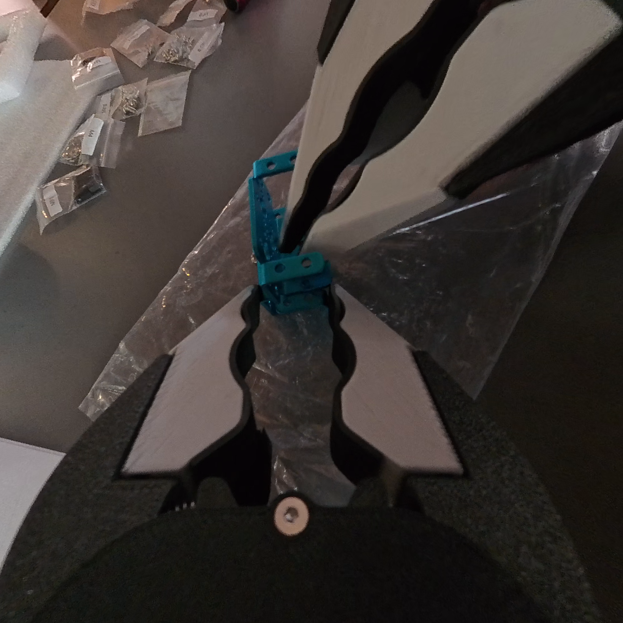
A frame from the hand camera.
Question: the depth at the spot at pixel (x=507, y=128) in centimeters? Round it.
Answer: about 8 cm

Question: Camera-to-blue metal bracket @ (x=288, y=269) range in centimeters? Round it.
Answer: about 11 cm

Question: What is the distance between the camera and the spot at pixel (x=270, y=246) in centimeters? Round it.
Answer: about 13 cm

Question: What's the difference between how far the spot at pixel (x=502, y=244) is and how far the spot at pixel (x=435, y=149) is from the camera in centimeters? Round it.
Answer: about 7 cm

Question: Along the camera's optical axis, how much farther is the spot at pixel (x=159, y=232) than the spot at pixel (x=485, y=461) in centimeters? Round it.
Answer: about 14 cm

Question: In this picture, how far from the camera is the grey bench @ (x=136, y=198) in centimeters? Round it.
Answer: about 22 cm

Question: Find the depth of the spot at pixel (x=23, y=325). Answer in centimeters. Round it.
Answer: about 20 cm

